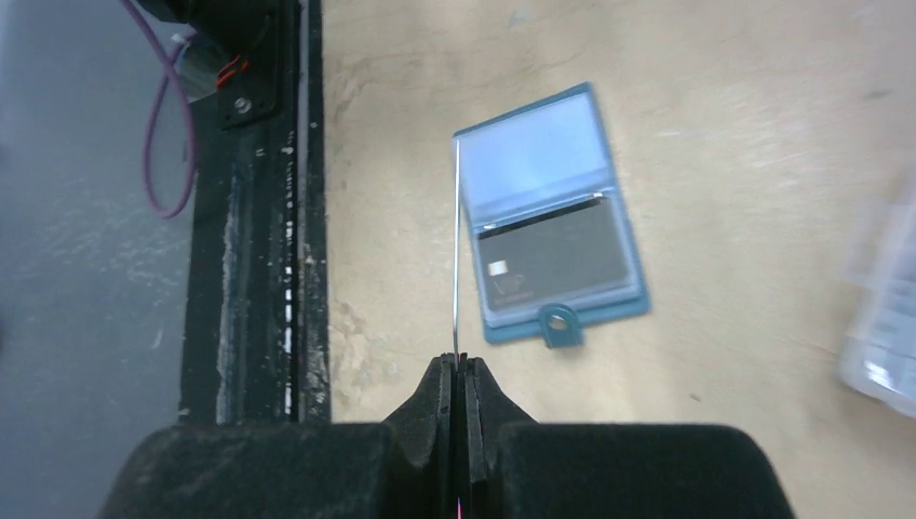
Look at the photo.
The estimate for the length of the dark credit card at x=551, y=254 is 9cm.
